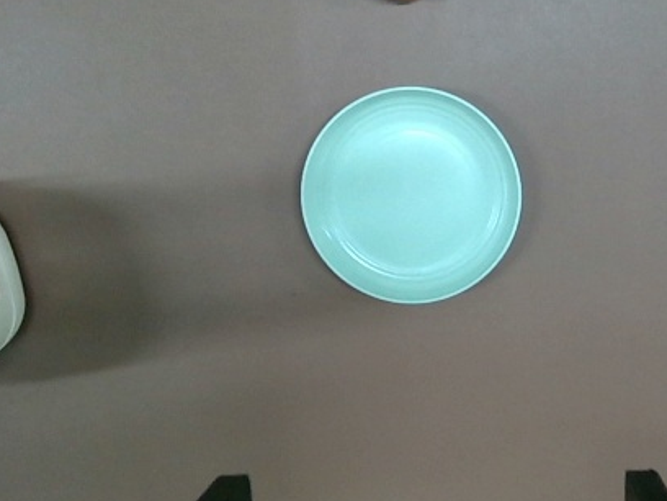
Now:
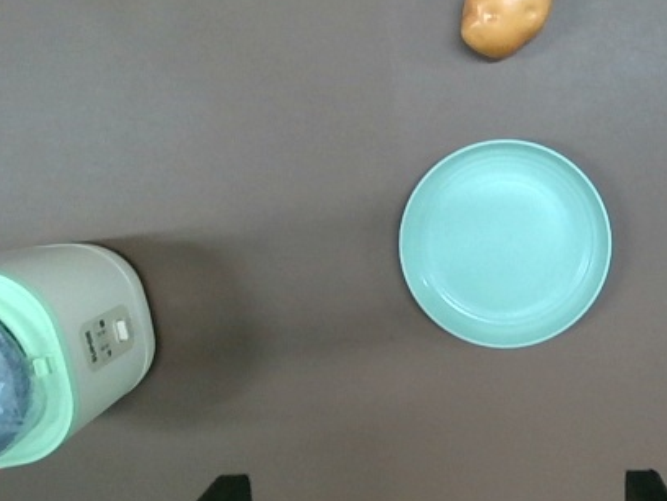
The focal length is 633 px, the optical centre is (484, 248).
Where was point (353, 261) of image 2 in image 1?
[251, 212]
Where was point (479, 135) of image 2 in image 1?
[387, 81]
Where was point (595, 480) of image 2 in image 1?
[503, 435]
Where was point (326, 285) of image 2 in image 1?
[221, 238]
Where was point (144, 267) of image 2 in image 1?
[9, 217]
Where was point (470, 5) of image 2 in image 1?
out of view
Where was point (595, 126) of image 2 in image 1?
[508, 77]
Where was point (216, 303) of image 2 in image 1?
[96, 257]
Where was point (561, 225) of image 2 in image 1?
[471, 177]
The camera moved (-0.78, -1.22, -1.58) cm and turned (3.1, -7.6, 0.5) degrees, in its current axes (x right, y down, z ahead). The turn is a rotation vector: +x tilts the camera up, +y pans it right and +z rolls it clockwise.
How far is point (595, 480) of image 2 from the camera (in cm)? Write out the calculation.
In image 1: (503, 435)
Lens distortion: small
Corrected for the turn = (503, 435) rotated by (-3.1, 7.6, -0.5) degrees = (591, 475)
Disparity in y = 475 - 480 = -5 px, too small to triangulate
Estimated depth ≈ 66.0 cm
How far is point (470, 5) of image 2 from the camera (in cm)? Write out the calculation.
In image 1: out of view, so can't triangulate
Estimated depth ≈ 53.9 cm
